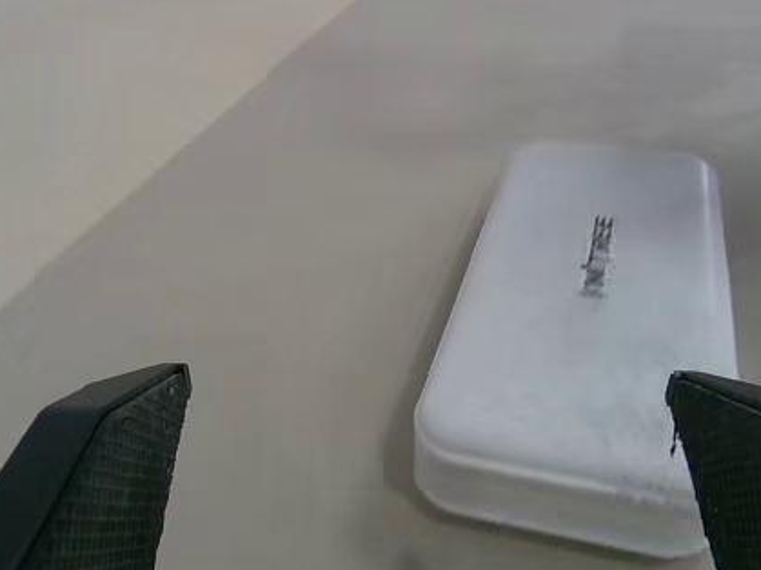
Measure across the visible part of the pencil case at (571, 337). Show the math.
Physical span ≈ 8.4 cm
Endpoints: (451, 315), (736, 368)
Span in the image = √((736 − 451)² + (368 − 315)²) = 290 px
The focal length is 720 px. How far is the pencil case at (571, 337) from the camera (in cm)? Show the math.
Depth = focal length × physical span ÷ span in the image = 720 × 8.4 ÷ 290 = 20.9 cm
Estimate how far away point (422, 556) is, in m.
0.201
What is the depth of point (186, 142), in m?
0.432
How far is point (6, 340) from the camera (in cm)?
29.9
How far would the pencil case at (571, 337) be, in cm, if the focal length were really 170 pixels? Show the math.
Depth = focal length × physical span ÷ span in the image = 170 × 8.4 ÷ 290 = 4.9 cm
